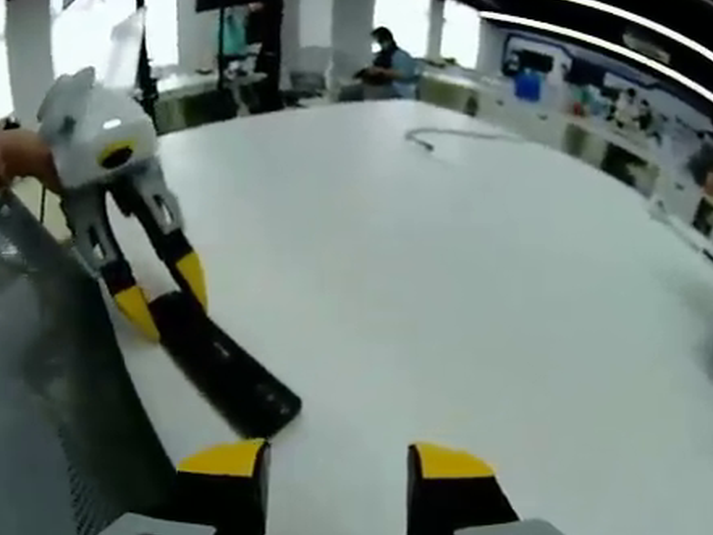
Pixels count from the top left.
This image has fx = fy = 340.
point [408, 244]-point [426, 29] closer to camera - Point [408, 244].
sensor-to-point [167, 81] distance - 2008 millimetres.
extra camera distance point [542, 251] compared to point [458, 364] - 147 millimetres.
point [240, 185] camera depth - 464 millimetres.
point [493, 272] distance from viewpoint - 342 millimetres.
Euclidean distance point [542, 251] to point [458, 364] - 236 millimetres.
